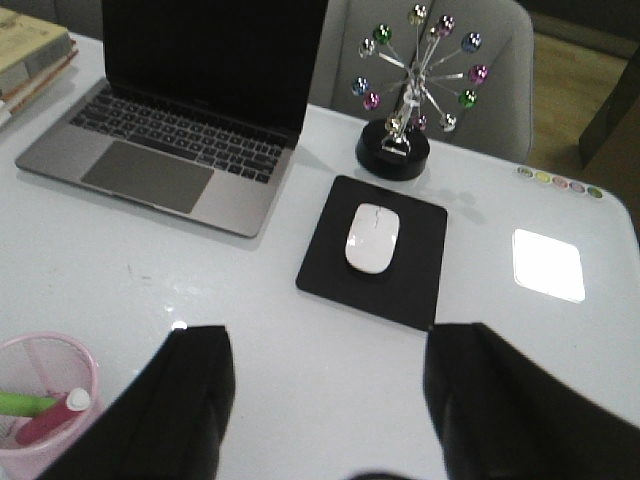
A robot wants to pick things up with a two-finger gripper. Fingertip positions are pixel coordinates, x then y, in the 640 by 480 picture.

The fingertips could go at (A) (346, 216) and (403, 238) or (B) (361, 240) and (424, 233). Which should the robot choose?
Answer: A

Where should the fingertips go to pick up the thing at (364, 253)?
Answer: [[340, 232], [400, 252]]

